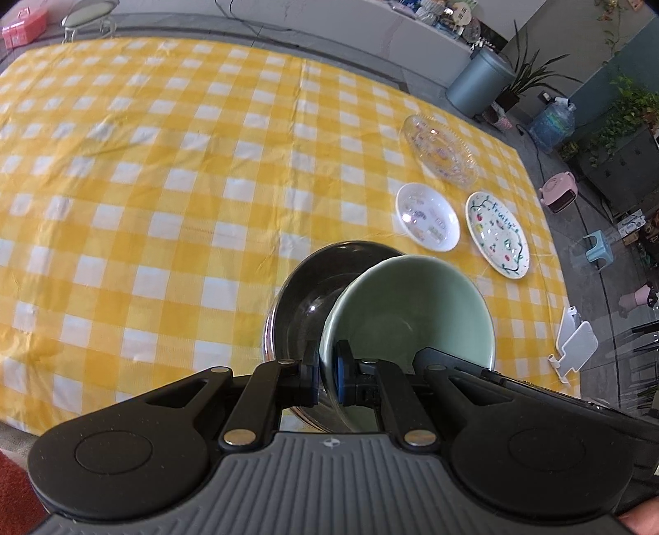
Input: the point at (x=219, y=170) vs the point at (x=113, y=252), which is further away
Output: point at (x=219, y=170)
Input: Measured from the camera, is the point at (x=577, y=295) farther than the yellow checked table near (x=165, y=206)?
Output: yes
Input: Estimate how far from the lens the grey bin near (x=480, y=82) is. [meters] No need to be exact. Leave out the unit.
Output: 1.25
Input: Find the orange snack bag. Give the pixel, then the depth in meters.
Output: orange snack bag not found
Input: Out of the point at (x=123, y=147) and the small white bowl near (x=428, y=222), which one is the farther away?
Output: small white bowl near (x=428, y=222)
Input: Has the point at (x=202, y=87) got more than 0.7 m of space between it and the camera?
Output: no
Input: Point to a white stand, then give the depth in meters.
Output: (x=575, y=346), 0.36 m
